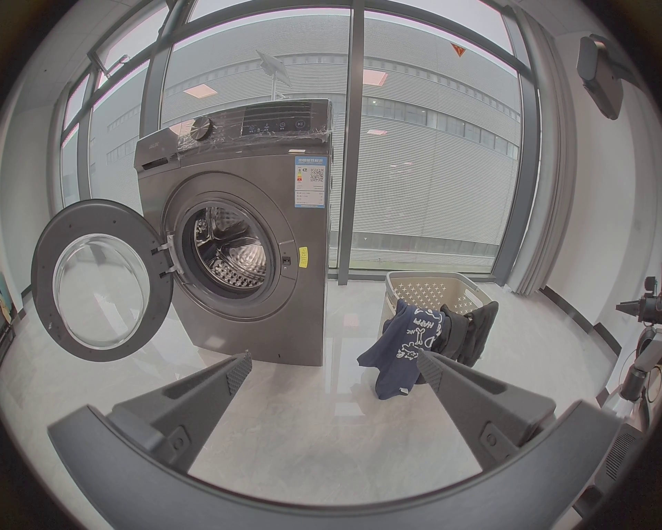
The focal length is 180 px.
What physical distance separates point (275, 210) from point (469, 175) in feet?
4.633

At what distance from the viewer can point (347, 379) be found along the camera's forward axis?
2.011 feet

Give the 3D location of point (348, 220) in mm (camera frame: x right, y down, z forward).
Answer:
(106, -259, 1030)

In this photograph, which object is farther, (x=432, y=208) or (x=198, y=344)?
(x=432, y=208)

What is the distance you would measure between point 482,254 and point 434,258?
528mm

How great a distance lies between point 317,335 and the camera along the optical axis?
0.560 meters

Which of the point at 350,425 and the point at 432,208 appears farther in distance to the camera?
the point at 432,208

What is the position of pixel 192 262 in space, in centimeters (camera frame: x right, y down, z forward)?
(-44.8, -0.9, 49.5)

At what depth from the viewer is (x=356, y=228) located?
122.1 centimetres

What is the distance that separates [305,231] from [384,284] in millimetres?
977

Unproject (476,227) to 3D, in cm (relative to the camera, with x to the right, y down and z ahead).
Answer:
(119.2, -30.8, 119.7)

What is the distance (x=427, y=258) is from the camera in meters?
1.322

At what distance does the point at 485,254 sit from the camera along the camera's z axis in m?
1.303

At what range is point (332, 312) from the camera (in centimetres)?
97.0

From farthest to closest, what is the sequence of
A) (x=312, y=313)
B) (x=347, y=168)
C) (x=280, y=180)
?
(x=347, y=168), (x=312, y=313), (x=280, y=180)

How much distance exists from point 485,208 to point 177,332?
7.293 feet

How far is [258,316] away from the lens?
536 mm

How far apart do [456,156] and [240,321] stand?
1.576m

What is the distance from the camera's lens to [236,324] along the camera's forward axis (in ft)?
1.822

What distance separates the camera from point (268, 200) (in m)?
0.384

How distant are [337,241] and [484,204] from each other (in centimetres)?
123.4

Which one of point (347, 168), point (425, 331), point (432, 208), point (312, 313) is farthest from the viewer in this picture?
point (432, 208)
